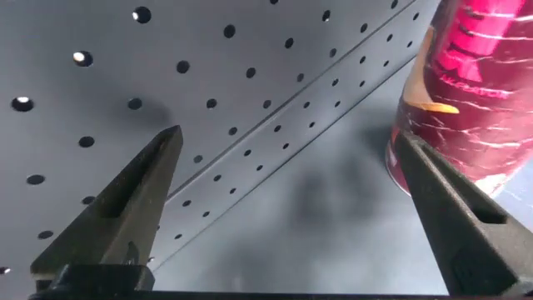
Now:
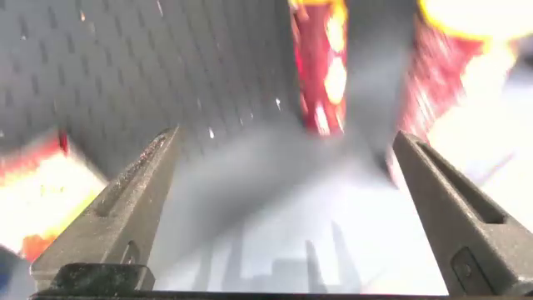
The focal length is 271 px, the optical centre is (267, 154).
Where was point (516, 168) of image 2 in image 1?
out of view
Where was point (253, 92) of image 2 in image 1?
[285, 99]
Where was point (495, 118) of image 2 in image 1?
out of view
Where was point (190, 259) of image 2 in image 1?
out of view
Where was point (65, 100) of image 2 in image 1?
out of view
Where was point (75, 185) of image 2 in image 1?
out of view
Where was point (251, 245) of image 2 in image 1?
out of view
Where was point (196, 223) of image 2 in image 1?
out of view
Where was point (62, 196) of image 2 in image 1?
out of view
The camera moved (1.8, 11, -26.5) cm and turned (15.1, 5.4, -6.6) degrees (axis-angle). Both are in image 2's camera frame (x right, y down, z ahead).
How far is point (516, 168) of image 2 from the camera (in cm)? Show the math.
In image 1: out of view, so can't triangulate
Estimated depth ≈ 33.7 cm
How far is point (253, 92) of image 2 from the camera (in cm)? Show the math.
In image 1: (285, 99)
Lens distortion: small
Without the rotation = (285, 99) rotated by (-15.1, -5.4, 6.6) degrees = (261, 172)
Shift in y = 172 − 92 = 80 px
Pixels from centre = 172 − 154 = 18 px
Depth = (focal length × move down − pixels from centre × move ahead) / shift = (271 × 11 − 18 × (-26.5)) / 80 = (2981 − (-477)) / 80 = 3458 / 80 = 43.2 cm
